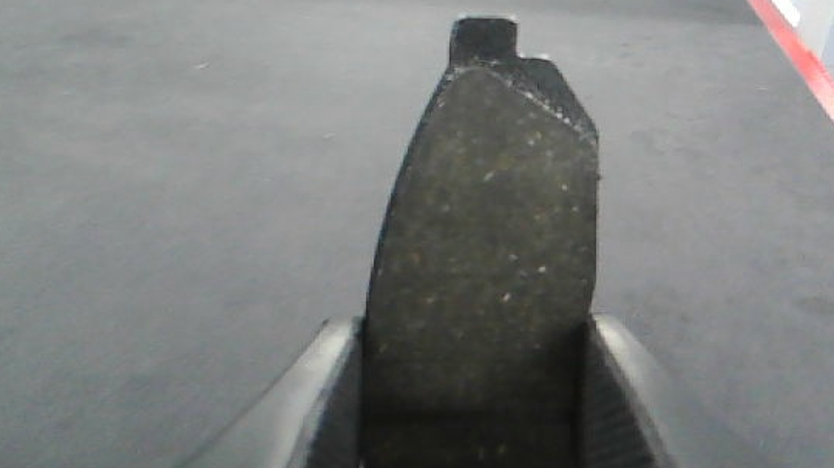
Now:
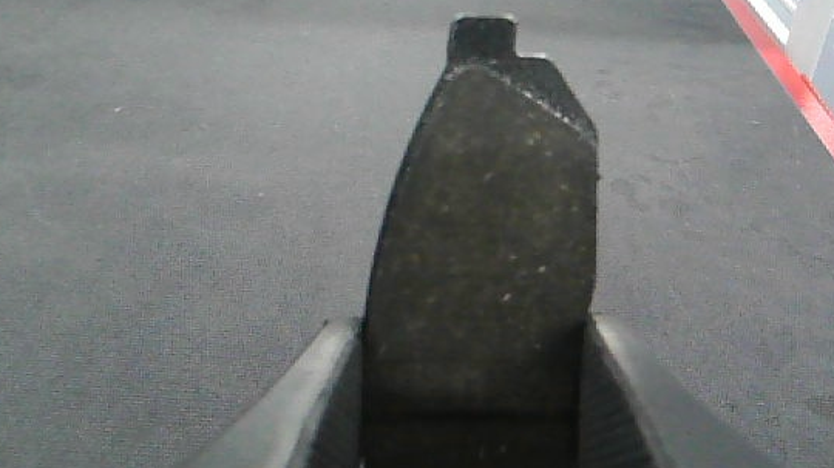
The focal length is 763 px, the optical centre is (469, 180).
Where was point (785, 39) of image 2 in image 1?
[795, 21]
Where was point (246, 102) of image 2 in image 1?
[310, 63]
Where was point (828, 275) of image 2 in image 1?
[820, 209]
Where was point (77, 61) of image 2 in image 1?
[162, 27]
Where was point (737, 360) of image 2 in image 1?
[736, 269]
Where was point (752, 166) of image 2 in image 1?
[759, 123]
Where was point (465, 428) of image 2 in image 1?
moved
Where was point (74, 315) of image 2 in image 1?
[183, 219]
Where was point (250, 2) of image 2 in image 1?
out of view
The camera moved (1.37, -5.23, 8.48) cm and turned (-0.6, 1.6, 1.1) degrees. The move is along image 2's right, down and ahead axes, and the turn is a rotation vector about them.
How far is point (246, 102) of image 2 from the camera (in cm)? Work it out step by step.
In image 1: (310, 63)
Lens distortion: small
Without the rotation = (310, 63) rotated by (0.6, -1.6, -1.1) degrees = (285, 57)
Shift in y = 57 - 102 = -45 px
Pixels from centre = 57 - 180 = -123 px
Depth = (focal length · move down - pixels from centre · move ahead) / shift = (763 · (-5.23) - (-123) · 8.48) / (-45) = (-3990.49 - (-1043.04)) / (-45) = -2947.45 / (-45) = 65.5 cm
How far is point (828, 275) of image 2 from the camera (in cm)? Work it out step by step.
In image 1: (820, 209)
Lens distortion: small
Without the rotation = (820, 209) rotated by (0.6, -1.6, -1.1) degrees = (795, 194)
Shift in y = 194 - 275 = -81 px
Pixels from centre = 194 - 180 = 14 px
Depth = (focal length · move down - pixels from centre · move ahead) / shift = (763 · (-5.23) - 14 · 8.48) / (-81) = (-3990.49 - 118.72) / (-81) = -4109.21 / (-81) = 50.7 cm
